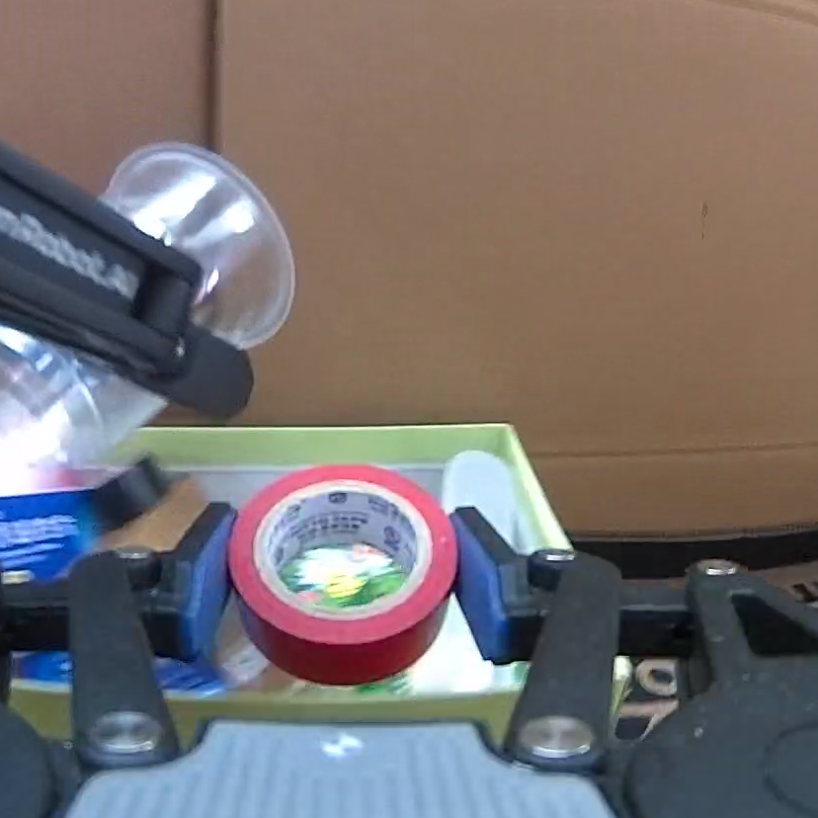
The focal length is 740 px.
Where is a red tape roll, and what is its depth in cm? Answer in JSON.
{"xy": [328, 618], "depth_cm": 11.2}
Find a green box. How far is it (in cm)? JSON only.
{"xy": [229, 462], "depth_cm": 31.3}
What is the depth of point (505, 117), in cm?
28.9
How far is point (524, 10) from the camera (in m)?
0.275
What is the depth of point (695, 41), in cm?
27.8
